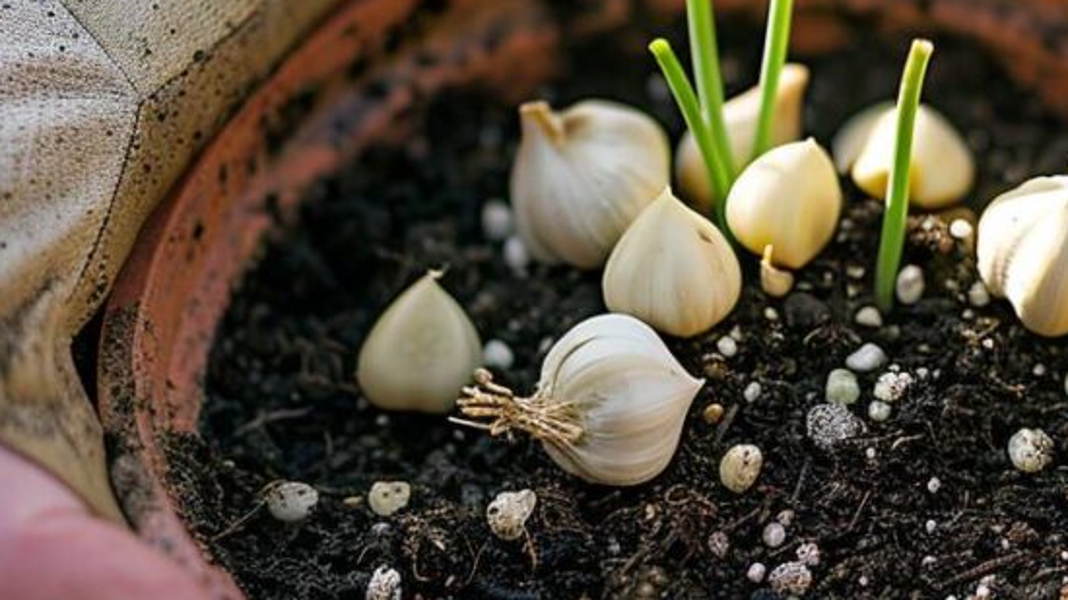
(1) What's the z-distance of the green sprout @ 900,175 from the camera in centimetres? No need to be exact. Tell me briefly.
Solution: About 40cm.
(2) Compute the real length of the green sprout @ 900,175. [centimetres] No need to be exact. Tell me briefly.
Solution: Somewhere around 4cm.
